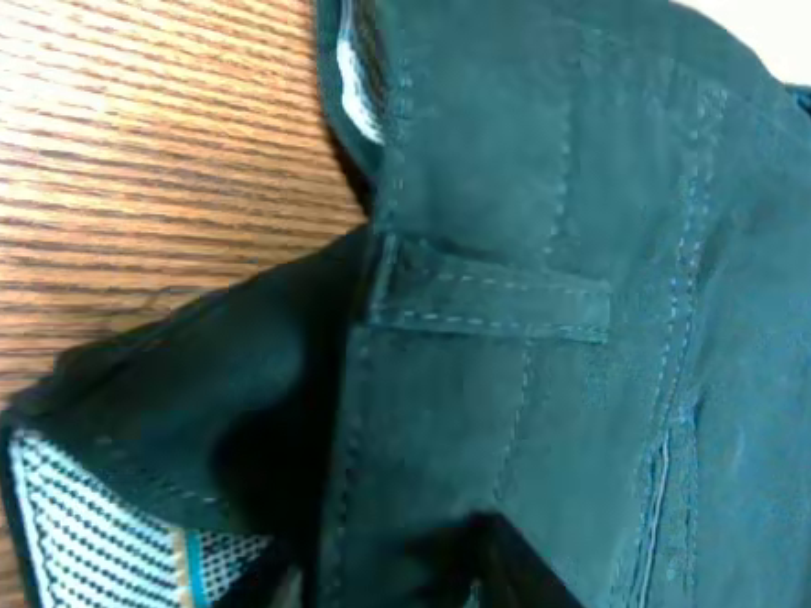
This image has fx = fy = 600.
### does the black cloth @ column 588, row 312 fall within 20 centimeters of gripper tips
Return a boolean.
True

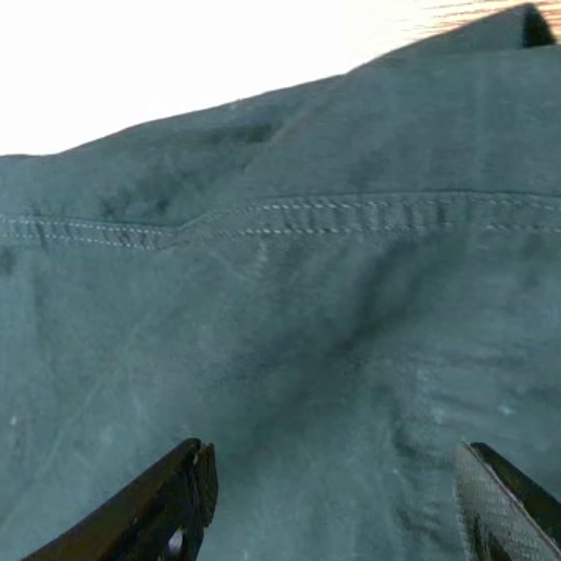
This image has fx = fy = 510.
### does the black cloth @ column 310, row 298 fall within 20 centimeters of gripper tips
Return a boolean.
True

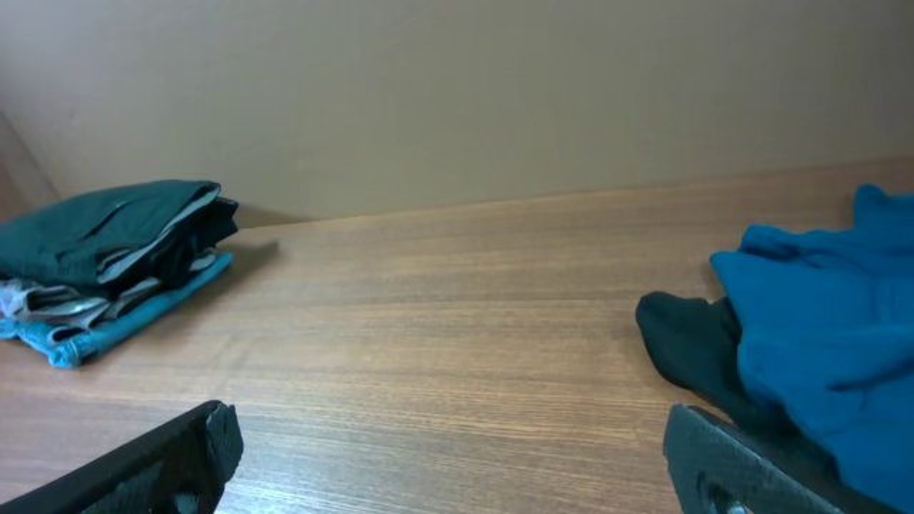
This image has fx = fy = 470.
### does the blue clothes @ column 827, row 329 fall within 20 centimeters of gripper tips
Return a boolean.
False

